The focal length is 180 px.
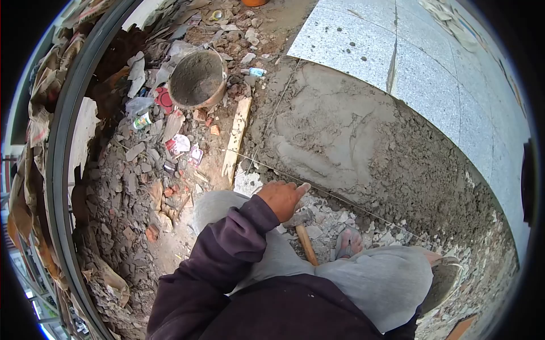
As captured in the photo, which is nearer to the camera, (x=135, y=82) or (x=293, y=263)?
(x=293, y=263)

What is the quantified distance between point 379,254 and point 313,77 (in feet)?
1.829

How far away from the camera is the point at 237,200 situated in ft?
1.098

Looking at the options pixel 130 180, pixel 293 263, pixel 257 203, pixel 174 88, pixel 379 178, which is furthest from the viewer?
pixel 130 180

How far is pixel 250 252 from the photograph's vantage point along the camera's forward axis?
0.892 feet

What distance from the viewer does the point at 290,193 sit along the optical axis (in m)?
0.307

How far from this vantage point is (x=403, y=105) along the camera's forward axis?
0.459 metres

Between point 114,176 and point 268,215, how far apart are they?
887 millimetres

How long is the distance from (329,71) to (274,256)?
607 mm

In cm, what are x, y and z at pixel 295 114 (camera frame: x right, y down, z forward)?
(8.8, -22.0, 52.7)

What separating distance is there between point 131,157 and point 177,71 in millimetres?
466

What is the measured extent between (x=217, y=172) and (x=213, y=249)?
0.499 m

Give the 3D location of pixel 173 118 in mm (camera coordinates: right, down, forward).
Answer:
(-441, -298, 683)

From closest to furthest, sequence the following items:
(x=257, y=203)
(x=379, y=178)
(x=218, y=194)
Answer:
1. (x=257, y=203)
2. (x=218, y=194)
3. (x=379, y=178)

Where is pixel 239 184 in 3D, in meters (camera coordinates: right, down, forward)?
(-0.114, 0.006, 0.684)

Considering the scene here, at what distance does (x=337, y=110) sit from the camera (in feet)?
1.620

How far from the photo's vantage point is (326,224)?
1.877 feet

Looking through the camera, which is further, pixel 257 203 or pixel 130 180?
pixel 130 180

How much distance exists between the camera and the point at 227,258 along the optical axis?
0.258 meters

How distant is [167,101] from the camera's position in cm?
64.7

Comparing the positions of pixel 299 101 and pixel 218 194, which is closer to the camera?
pixel 218 194

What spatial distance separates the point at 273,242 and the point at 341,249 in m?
0.293

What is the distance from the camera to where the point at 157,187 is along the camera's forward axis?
765 millimetres
